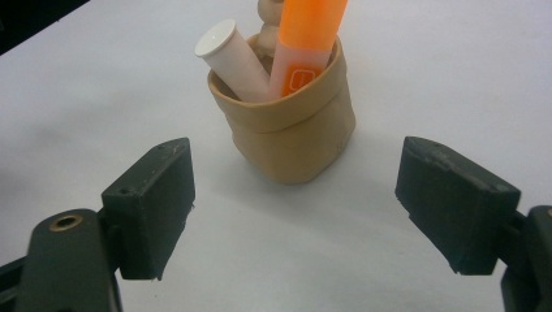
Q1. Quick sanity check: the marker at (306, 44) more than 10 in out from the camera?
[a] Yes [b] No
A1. [b] No

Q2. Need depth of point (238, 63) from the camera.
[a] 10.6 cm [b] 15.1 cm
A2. [b] 15.1 cm

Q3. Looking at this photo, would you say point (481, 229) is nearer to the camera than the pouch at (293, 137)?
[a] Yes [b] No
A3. [a] Yes

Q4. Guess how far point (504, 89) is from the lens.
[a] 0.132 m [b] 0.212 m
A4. [b] 0.212 m

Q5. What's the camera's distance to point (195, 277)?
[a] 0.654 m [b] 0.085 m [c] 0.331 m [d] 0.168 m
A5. [d] 0.168 m

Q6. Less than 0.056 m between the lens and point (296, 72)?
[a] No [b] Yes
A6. [a] No

